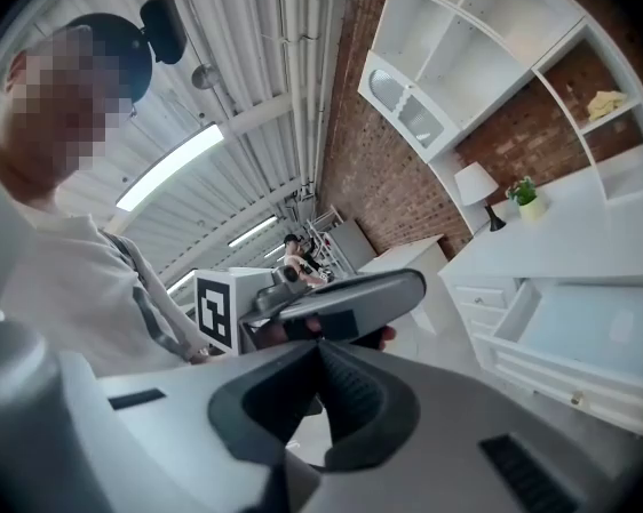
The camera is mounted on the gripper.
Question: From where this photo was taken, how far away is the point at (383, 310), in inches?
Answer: 4.3 inches

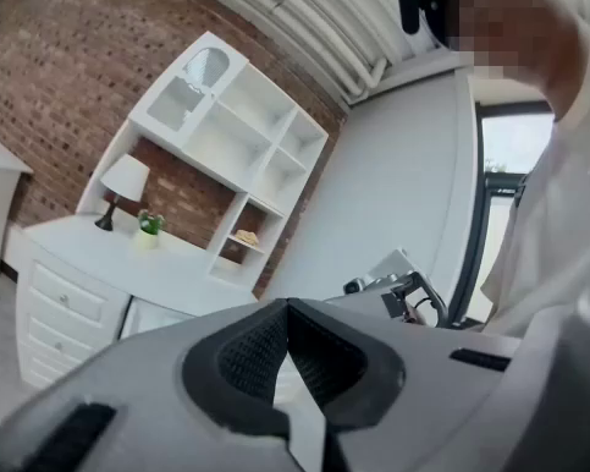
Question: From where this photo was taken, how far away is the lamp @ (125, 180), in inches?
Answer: 24.9 inches

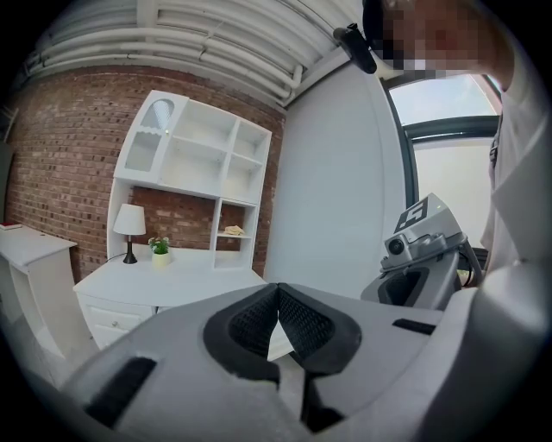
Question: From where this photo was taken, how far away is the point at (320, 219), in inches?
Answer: 35.2 inches

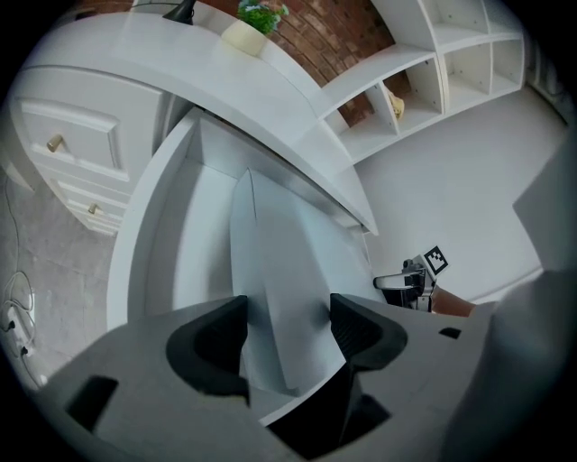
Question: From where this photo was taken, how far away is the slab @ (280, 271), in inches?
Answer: 3.7 inches

